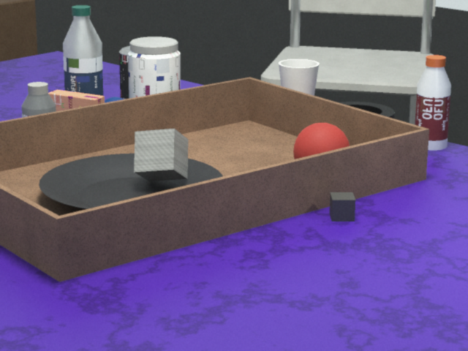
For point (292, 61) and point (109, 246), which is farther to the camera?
point (292, 61)

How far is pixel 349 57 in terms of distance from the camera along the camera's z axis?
10.489 feet

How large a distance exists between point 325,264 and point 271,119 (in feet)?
1.89

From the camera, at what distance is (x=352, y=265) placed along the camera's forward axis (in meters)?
1.32

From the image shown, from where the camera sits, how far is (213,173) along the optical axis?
1.56 metres

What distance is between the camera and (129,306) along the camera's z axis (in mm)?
1205

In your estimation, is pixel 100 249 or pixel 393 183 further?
pixel 393 183

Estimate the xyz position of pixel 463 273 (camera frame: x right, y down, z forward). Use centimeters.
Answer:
(26.3, 11.2, 129.8)

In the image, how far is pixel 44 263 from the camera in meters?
1.29

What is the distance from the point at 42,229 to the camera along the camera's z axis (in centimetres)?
127.6

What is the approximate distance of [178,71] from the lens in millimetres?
1847

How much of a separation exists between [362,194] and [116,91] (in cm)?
70.7

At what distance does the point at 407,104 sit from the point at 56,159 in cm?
300.6

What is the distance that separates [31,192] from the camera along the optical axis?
154.7cm

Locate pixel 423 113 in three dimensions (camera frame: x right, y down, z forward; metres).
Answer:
(0.293, -0.095, 1.748)

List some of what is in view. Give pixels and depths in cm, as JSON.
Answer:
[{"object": "bottle", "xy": [433, 102], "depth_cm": 173.6}]

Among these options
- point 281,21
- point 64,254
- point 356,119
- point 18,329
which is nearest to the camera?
point 18,329

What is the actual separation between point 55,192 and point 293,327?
1.541ft
